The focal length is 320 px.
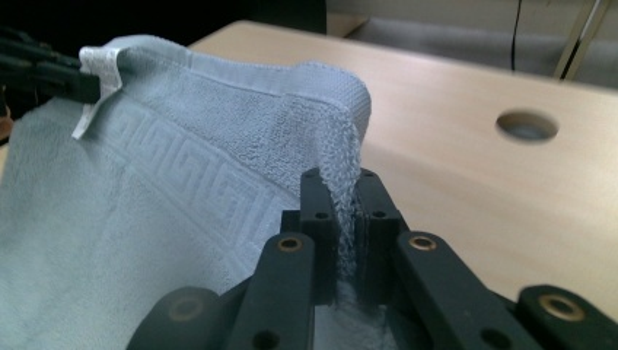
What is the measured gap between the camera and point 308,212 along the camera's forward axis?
0.082m

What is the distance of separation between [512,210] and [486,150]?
0.067 m

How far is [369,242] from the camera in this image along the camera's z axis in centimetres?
7.8

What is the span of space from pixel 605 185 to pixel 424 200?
131 mm

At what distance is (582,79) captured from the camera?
1.192 m

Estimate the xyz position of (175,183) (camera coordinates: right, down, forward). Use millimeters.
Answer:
(-82, 5, 195)

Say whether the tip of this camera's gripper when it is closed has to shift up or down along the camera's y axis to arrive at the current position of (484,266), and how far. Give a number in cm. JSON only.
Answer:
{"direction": "down", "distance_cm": 5.5}

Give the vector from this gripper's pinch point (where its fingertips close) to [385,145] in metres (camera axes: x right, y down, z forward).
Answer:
(0.066, -0.035, 0.197)

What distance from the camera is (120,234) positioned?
0.682ft

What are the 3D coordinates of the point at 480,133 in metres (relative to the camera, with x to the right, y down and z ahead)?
(0.162, -0.039, 0.298)

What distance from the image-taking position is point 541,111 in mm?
304

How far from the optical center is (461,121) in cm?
31.3

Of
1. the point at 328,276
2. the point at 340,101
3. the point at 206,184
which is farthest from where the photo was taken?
the point at 206,184

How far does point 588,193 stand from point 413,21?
1.461 m

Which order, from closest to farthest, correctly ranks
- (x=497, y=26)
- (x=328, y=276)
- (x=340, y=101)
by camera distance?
(x=328, y=276) < (x=340, y=101) < (x=497, y=26)

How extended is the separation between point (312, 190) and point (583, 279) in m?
0.205

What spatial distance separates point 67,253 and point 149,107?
12.1 centimetres

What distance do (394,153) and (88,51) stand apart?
0.265 metres

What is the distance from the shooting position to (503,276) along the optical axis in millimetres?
204

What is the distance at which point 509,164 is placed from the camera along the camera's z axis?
10.49 inches

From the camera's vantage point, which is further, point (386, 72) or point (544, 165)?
point (386, 72)

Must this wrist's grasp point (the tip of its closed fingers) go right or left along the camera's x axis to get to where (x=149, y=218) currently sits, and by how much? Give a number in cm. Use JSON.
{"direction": "left", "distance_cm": 11.0}

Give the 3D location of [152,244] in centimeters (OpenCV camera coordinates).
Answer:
(-9.7, 4.3, 19.5)

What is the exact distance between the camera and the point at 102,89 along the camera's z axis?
0.801 ft

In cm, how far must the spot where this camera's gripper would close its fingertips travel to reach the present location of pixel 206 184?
9.7

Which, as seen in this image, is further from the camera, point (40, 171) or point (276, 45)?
point (276, 45)

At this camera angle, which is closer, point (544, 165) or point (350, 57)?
point (544, 165)
